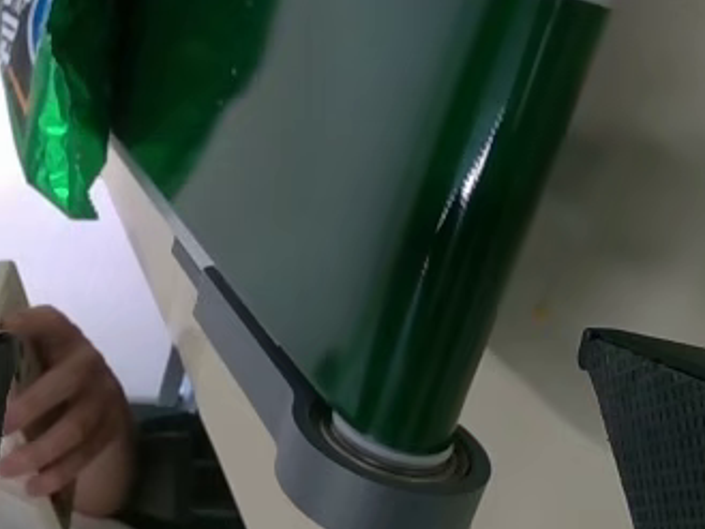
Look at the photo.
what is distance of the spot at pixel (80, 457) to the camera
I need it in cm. 52.5 cm
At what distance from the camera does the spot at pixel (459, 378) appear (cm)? 13.8 cm
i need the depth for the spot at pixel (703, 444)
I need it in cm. 8.4 cm
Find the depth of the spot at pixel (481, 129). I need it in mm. 123 mm
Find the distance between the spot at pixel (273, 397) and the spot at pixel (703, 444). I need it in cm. 8.7 cm
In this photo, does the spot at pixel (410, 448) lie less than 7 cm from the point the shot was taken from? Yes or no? No
